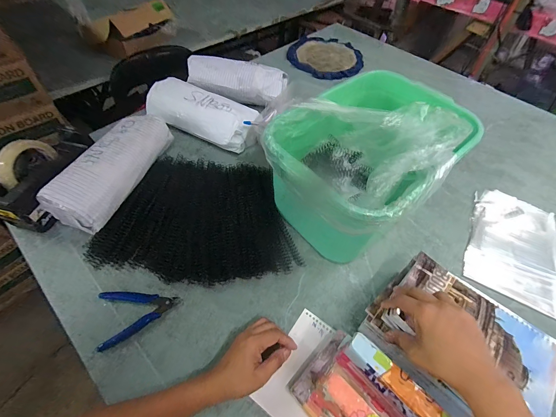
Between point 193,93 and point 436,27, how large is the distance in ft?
6.525

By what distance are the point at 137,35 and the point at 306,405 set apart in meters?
1.441

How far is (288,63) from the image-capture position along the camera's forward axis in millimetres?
953

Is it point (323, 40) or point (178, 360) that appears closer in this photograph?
point (178, 360)

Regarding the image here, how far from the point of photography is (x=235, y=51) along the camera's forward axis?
4.973 feet

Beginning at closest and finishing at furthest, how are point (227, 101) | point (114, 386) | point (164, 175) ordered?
point (114, 386), point (164, 175), point (227, 101)

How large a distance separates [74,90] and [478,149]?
4.668 feet

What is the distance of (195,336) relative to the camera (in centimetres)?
43.3

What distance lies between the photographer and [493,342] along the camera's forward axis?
36.1cm

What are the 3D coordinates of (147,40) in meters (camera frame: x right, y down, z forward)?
(-0.579, -0.745, 1.234)

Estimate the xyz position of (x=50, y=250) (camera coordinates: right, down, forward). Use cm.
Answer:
(-42.5, 7.9, 51.8)

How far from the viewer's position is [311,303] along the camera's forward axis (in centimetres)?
46.4

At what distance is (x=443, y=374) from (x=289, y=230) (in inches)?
12.69

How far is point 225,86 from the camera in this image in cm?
77.0

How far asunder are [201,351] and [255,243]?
0.193 m

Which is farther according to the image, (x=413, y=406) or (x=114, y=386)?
(x=114, y=386)

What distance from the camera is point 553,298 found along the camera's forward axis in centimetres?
49.1

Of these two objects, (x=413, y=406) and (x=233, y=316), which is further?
(x=233, y=316)

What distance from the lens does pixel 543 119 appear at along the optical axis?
31.84 inches

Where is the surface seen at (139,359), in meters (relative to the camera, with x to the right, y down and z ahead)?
(-0.207, 0.227, 0.416)

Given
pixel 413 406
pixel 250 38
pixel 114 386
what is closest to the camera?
pixel 413 406

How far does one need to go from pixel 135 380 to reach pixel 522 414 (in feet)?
1.474

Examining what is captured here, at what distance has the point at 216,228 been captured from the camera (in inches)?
20.25
